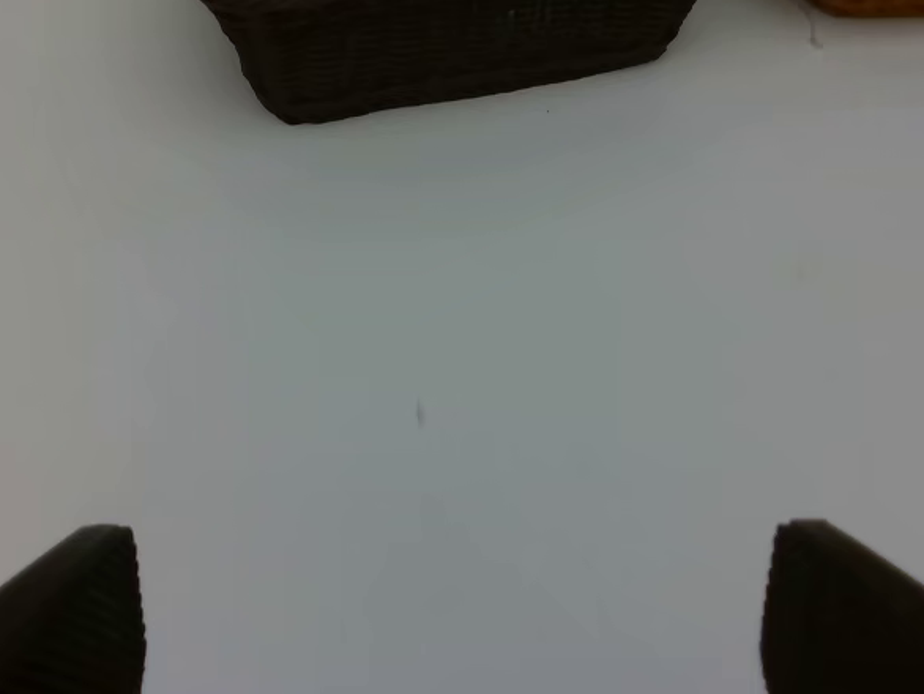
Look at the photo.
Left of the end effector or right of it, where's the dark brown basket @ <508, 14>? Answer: right
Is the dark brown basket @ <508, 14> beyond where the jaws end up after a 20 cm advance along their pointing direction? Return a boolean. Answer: True
